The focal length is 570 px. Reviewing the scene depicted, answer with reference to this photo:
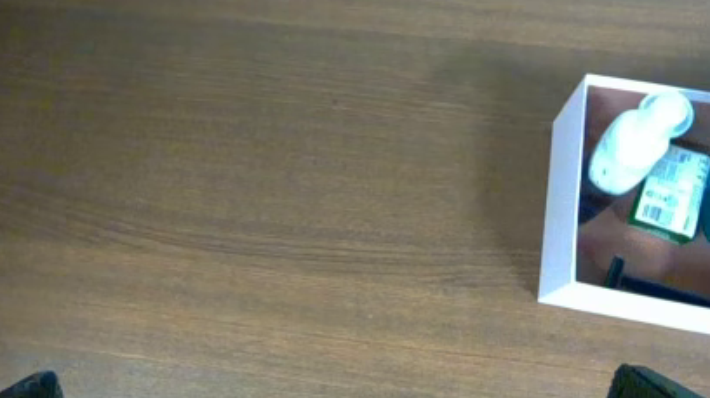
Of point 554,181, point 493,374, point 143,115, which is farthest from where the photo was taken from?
point 143,115

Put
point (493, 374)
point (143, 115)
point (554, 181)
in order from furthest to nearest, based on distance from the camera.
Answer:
point (143, 115) → point (554, 181) → point (493, 374)

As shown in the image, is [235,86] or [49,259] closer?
[49,259]

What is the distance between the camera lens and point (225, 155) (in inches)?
22.89

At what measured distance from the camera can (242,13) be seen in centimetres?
64.3

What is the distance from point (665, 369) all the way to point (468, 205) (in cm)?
22.5

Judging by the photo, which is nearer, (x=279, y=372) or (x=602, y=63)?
(x=279, y=372)

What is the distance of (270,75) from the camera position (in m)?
0.613

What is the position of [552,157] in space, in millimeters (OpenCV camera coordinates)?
(194, -41, 560)

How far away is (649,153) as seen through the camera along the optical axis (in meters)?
0.435

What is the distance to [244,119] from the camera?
1.953 ft

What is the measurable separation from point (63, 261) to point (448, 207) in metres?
0.381

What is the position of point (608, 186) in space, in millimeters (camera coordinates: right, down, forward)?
(210, -10, 471)

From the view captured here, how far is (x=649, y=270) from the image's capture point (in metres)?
0.528

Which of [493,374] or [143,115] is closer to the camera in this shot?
[493,374]

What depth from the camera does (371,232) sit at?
21.61 inches

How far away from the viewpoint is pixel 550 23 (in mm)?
626

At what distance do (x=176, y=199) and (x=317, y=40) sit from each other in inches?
9.10

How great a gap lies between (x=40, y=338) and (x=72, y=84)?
275 millimetres

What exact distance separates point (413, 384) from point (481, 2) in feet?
1.381

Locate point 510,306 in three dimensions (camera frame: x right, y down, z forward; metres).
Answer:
(0.143, 0.099, 0.521)

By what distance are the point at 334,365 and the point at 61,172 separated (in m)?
0.345

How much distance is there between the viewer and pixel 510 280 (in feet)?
1.735
